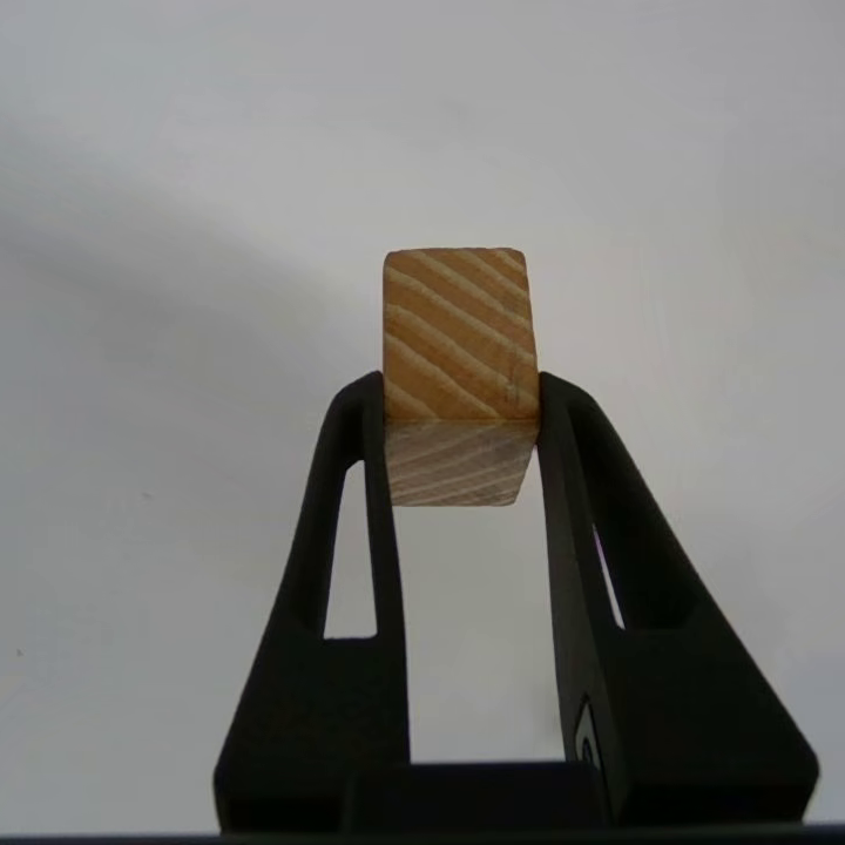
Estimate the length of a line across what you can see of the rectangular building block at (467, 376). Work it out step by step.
Actual span ~ 2.5 cm
Opposite edges: (383, 380), (538, 374)
Span in the image = sqrt((538 - 383)**2 + (380 - 374)**2) = 155 px
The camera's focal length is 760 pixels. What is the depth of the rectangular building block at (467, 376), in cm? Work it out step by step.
Depth = focal length * actual span / span in the image = 760 * 2.5 / 155 = 12.3 cm
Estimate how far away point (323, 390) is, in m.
0.303
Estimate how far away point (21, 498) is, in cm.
28.6
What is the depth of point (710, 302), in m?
0.332
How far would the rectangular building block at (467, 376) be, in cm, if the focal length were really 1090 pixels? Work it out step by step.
Depth = focal length * actual span / span in the image = 1090 * 2.5 / 155 = 17.6 cm
